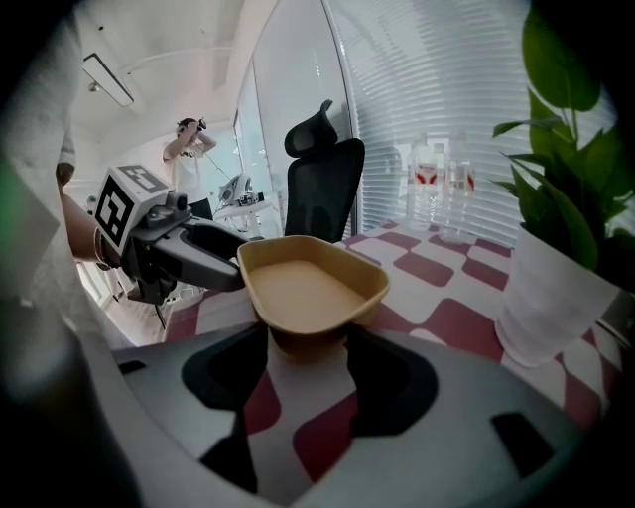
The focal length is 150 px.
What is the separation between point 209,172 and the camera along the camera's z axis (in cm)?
232.5

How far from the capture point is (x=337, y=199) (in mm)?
479

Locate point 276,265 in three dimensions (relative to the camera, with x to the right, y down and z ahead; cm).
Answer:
(-4.5, 1.4, 17.7)

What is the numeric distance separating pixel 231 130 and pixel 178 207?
337.8 cm

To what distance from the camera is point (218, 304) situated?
0.581ft

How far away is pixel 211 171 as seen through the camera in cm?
233.4

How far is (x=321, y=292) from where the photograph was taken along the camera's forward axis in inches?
5.52

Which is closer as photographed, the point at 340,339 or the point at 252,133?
the point at 340,339

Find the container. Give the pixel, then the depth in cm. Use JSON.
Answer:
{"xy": [304, 288], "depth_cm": 14.4}

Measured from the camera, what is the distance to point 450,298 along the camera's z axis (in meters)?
0.132

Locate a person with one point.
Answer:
[189, 150]

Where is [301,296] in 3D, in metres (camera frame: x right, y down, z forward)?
(-0.012, 0.040, 0.137)

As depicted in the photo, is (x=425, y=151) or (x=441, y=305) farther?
(x=425, y=151)

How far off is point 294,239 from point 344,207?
1.070ft

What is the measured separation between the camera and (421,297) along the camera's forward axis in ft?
0.474

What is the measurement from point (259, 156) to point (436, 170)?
168.4cm

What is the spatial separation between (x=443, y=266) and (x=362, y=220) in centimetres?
46.2

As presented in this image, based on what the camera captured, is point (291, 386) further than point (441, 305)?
No

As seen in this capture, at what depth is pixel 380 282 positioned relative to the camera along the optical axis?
118 millimetres
